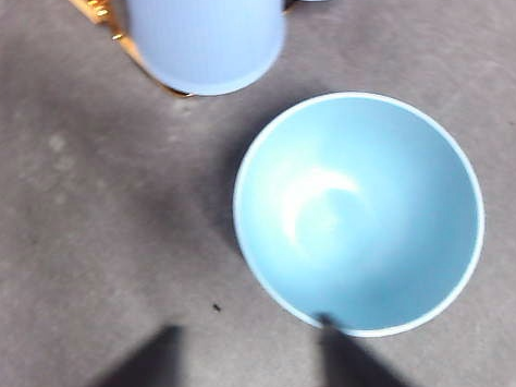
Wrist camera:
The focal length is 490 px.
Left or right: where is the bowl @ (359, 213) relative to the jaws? right
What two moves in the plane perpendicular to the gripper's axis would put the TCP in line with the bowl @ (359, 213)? right by 0.064 m; down by 0.034 m
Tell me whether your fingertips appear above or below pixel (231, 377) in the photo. above
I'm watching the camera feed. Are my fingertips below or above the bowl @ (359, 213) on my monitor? below
